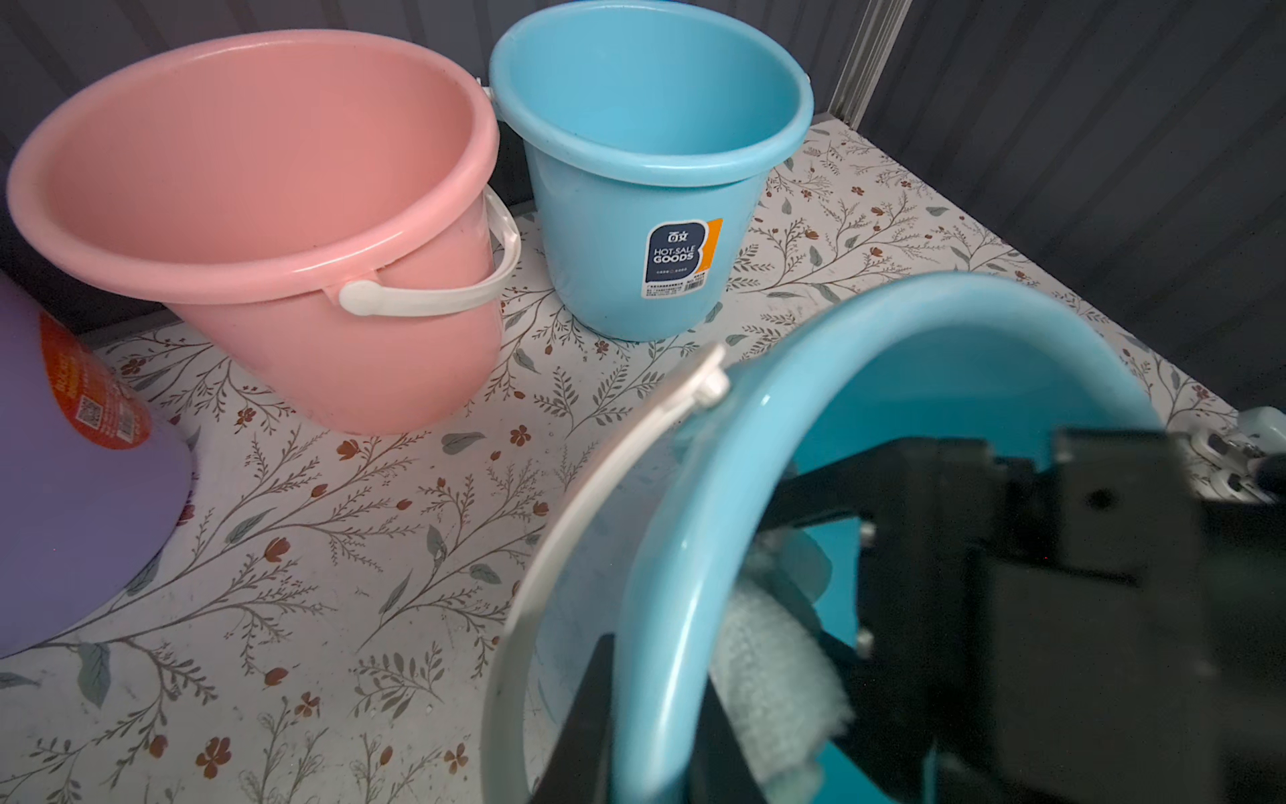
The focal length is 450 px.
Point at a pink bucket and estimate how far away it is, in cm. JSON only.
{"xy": [256, 182], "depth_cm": 30.1}
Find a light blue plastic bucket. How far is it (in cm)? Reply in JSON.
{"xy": [654, 102], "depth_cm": 38.8}
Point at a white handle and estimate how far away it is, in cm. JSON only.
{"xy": [364, 297], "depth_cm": 20.0}
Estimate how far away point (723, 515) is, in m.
0.067
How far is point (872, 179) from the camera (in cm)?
58.6
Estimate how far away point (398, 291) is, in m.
0.209
